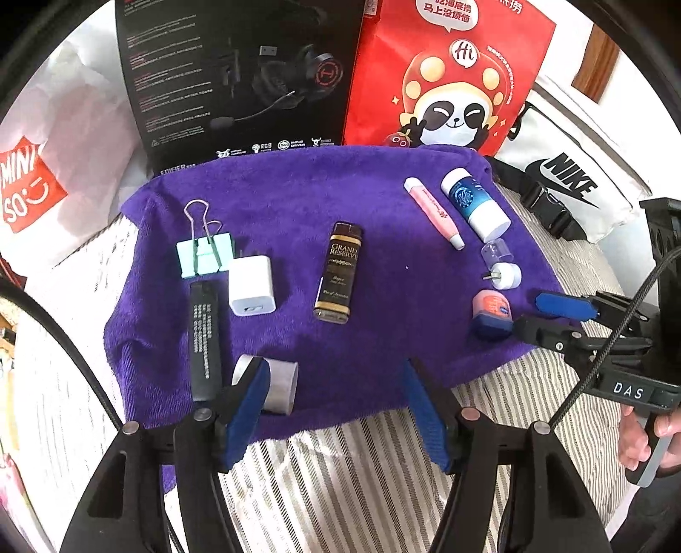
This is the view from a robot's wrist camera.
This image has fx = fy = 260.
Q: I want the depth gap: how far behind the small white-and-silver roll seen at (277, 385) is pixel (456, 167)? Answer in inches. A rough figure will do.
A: 5 inches.
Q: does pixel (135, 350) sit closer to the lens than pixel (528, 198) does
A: Yes.
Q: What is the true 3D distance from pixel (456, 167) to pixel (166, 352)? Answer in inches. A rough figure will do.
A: 12 inches.
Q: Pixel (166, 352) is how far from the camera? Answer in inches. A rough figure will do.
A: 5 inches.
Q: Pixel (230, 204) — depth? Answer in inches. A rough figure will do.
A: 8 inches.
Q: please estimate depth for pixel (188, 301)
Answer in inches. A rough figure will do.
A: 6 inches.
